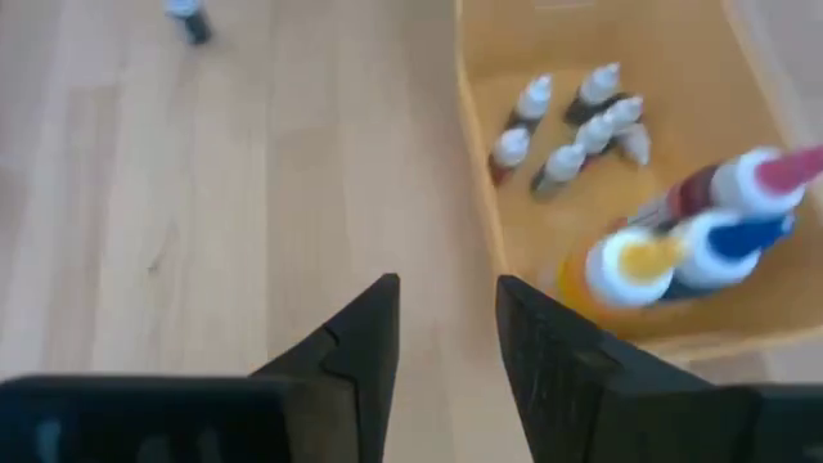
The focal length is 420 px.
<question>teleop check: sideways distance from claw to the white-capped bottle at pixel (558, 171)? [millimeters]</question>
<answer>It comes to 69 millimeters right.</answer>
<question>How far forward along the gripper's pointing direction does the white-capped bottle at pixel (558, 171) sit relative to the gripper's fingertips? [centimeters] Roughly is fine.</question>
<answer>13 centimeters in the pointing direction.</answer>
